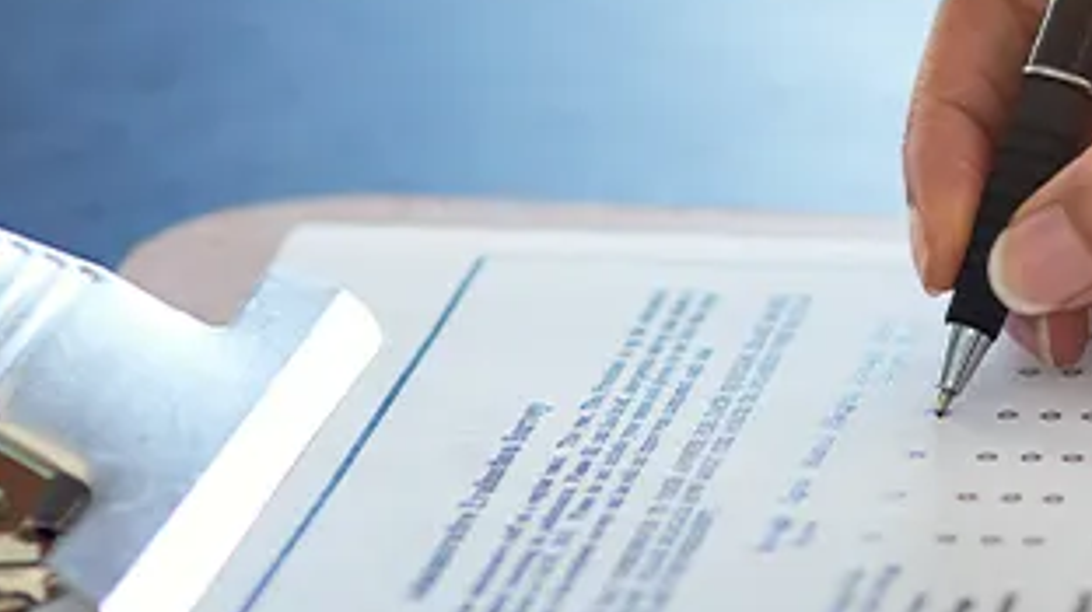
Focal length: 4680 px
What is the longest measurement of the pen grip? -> 1.3 inches
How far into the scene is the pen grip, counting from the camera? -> 23.8 inches
